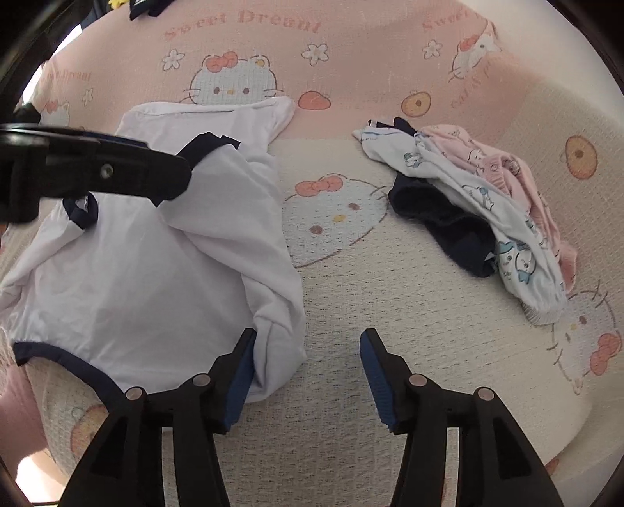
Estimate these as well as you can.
Input: Report the depth value at the white T-shirt at pixel [156, 273]. No need to be exact. Don't use digits.
Output: one hundred twenty-four millimetres
Input: Any idea how far the point at [284, 393] is from the point at [313, 435]? No need to be exact. Don't use digits.
Output: twenty-eight millimetres
Input: For the log: distance between the white T-shirt at pixel [156, 273] and the point at [391, 313]? No need to be exact. Don't use digits.
Output: one hundred fifty-two millimetres
Input: Find the depth of the point at [391, 313]. No need to be exact. Don't use digits.
Output: one hundred fifty-two millimetres
Input: Of the point at [289, 199] and the point at [284, 393], which one is farther from the camera?
Output: the point at [289, 199]
Input: Quick check: how far is the point at [167, 294] from the point at [289, 199]? No need to be exact. Don't use digits.
Output: one hundred forty-two millimetres
Input: Which one's nearer, the point at [312, 443] or the point at [167, 294]?
Output: the point at [312, 443]
